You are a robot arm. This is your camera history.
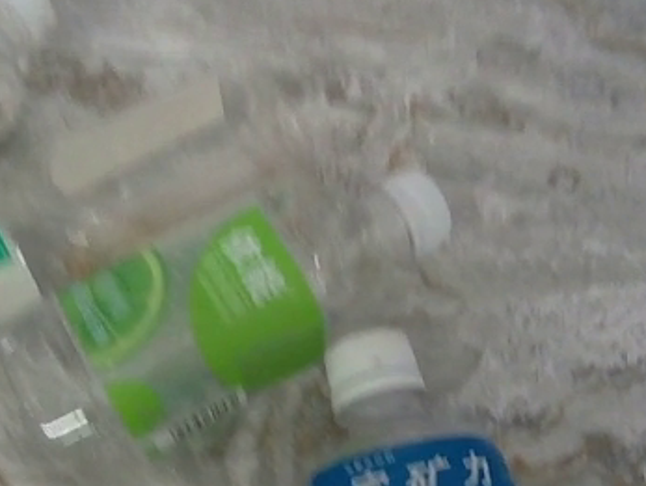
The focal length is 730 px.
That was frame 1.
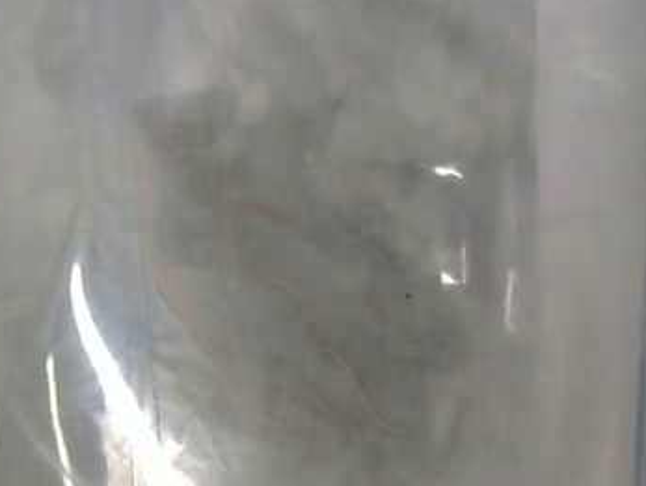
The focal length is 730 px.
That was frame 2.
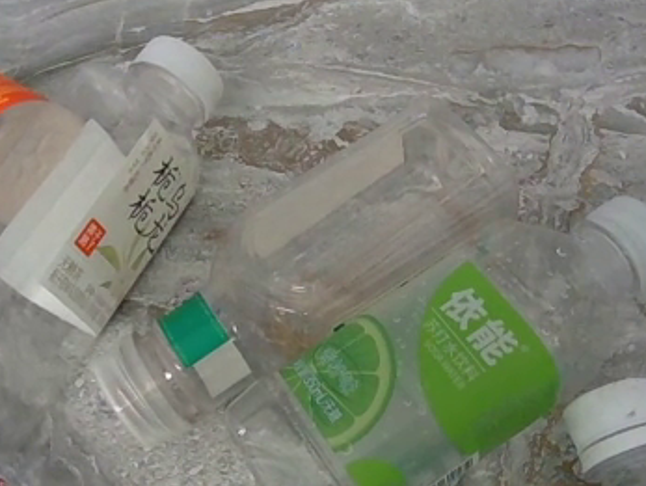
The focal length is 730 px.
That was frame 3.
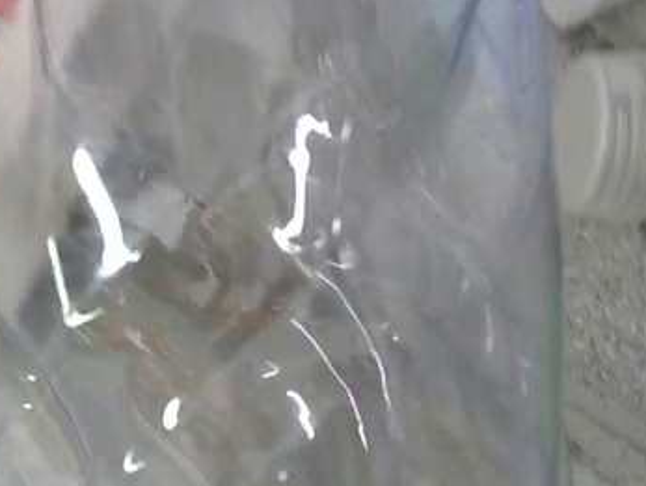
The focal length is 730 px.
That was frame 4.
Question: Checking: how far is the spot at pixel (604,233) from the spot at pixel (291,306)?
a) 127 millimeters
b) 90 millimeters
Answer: b) 90 millimeters

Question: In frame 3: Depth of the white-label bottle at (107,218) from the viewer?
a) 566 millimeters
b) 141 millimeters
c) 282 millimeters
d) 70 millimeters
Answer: c) 282 millimeters

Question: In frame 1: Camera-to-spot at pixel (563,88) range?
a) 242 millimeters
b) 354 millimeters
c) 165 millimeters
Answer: b) 354 millimeters

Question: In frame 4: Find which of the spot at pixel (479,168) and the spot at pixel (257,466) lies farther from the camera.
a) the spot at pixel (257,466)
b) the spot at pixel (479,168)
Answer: b) the spot at pixel (479,168)

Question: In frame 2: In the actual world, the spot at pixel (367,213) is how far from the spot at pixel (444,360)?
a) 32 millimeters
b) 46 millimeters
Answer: a) 32 millimeters

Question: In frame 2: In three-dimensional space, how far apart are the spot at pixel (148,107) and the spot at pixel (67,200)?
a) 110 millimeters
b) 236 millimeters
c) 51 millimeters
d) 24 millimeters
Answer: d) 24 millimeters

